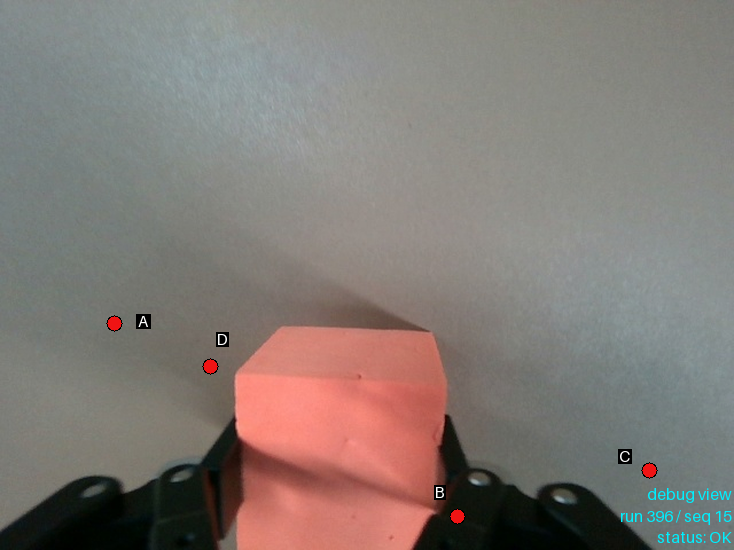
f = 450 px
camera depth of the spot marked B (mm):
94
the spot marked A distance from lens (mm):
190
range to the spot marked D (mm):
191
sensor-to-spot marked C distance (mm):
189
